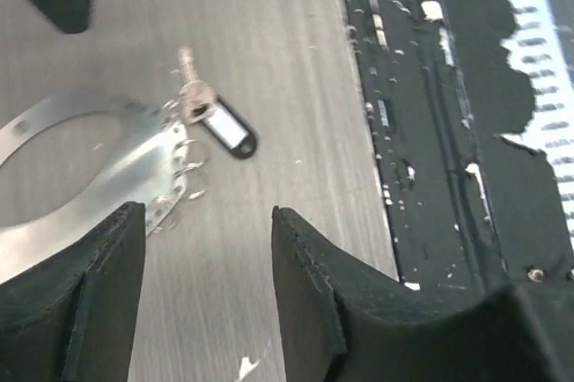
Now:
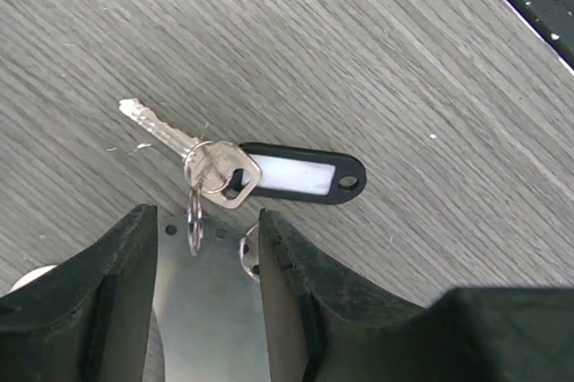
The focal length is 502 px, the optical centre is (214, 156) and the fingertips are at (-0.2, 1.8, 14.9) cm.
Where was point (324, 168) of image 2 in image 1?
[242, 130]
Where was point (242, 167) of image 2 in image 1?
[209, 105]
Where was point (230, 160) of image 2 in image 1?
[206, 98]
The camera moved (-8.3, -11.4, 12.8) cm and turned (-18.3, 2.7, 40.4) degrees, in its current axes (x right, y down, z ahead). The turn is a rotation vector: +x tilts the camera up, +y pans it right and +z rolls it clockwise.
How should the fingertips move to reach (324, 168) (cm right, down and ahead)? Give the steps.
Same point in image 1: (242, 130)
Lens distortion: small
Corrected for the turn = (242, 130) rotated by (18.3, -2.7, -40.4) degrees = (139, -30)
Parallax in y = -30 - 168 = -198 px
Pixels from centre = -30 - 156 = -186 px
Depth = (focal length * move down - pixels from centre * move ahead) / parallax = (502 * (-11.4) - (-186) * 12.8) / (-198) = (-5722.8 - (-2380.8)) / (-198) = -3342 / (-198) = 16.9 cm
Right of the camera = (x - centre x) * depth / focal length = (324 - 214) * 16.9 / 502 = 3.7 cm
Down from the camera = (y - centre y) * depth / focal length = (168 - 156) * 16.9 / 502 = 0.4 cm
From the fingertips = (right, down, depth) - fingertips = (3.7, 0.4, 16.9) - (-0.2, 1.8, 14.9) = (3.9, -1.4, 2.0) cm
Would the fingertips close on that exact spot? no
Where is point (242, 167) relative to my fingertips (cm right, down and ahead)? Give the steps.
Same point in image 1: (209, 105)
Lens distortion: small
Corrected for the turn = (209, 105) rotated by (18.3, -2.7, -40.4) degrees = (93, -29)
Parallax in y = -29 - 167 = -196 px
Pixels from centre = -29 - 156 = -185 px
Depth = (focal length * move down - pixels from centre * move ahead) / parallax = (502 * (-11.4) - (-185) * 12.8) / (-196) = (-5722.8 - (-2368)) / (-196) = -3354.8 / (-196) = 17.1 cm
Right of the camera = (x - centre x) * depth / focal length = (242 - 214) * 17.1 / 502 = 1.0 cm
Down from the camera = (y - centre y) * depth / focal length = (167 - 156) * 17.1 / 502 = 0.4 cm
From the fingertips = (right, down, depth) - fingertips = (1.0, 0.4, 17.1) - (-0.2, 1.8, 14.9) = (1.2, -1.4, 2.2) cm
Would the fingertips close on that exact spot? no
